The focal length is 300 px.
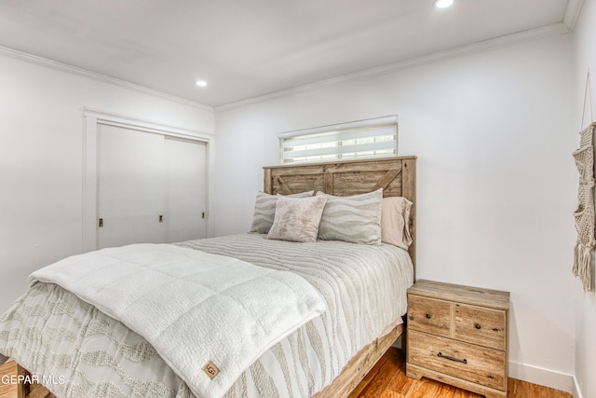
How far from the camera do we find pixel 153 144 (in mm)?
3467

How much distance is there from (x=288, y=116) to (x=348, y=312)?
248 centimetres

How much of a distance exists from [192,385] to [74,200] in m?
2.75

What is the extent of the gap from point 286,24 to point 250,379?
2099 millimetres

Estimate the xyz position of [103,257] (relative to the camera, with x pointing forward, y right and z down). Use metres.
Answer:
(1.66, -1.07, 0.32)

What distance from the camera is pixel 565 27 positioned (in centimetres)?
201

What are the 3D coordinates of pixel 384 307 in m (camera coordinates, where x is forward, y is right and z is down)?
(1.84, 0.53, 0.66)

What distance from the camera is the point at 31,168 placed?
2561mm

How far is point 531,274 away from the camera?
6.95ft

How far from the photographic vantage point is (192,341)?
0.89m

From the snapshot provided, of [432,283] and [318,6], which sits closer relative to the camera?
[318,6]

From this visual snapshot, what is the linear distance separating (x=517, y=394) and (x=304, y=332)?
1795mm

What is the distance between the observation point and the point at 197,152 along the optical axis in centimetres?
402

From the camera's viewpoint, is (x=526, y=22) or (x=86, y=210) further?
(x=86, y=210)

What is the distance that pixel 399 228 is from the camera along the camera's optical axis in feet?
8.06

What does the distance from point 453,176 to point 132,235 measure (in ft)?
10.6

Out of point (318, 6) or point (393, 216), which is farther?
point (393, 216)

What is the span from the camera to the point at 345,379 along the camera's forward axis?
148 centimetres

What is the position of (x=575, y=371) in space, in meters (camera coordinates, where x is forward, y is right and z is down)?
(1.93, 1.79, 1.11)

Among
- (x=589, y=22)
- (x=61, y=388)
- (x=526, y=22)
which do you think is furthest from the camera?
(x=526, y=22)

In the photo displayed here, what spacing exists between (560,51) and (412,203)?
4.66 feet

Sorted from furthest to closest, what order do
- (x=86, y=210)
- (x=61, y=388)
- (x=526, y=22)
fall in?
(x=86, y=210) → (x=526, y=22) → (x=61, y=388)

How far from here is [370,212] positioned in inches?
94.4
